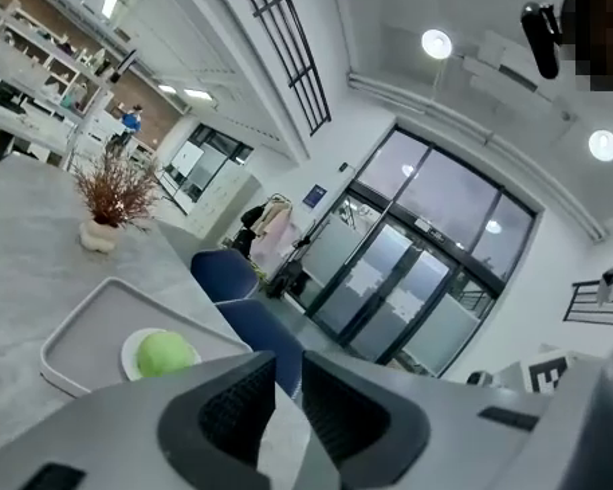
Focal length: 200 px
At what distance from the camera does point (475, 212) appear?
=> It's about 3.24 m away.
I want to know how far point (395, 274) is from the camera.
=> Point (395, 274) sits about 3.43 m away.
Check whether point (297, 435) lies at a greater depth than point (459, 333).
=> No
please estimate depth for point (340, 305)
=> The camera is 3.56 m from point (340, 305).
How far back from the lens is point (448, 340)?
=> Maybe 2.93 m.
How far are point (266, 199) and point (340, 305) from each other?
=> About 2.57 m apart.
